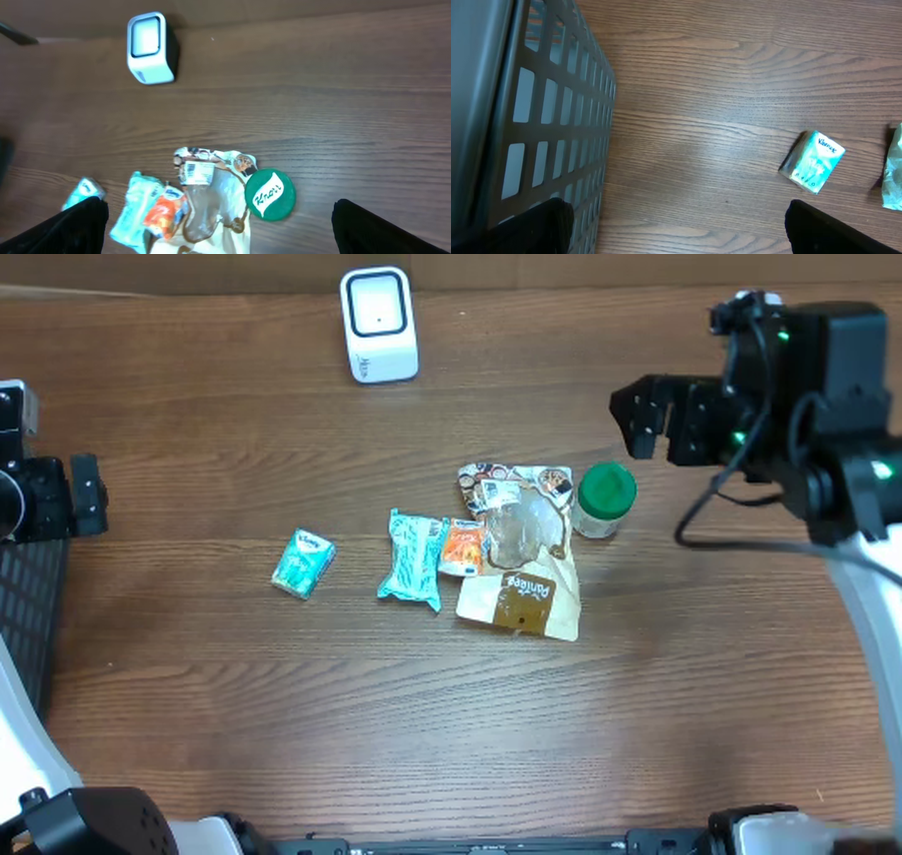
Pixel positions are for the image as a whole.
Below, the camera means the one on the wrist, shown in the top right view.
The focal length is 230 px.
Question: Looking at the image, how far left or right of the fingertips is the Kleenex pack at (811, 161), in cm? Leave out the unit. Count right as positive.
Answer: +18.2

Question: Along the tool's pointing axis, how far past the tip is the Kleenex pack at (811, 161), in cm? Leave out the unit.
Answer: 18.4

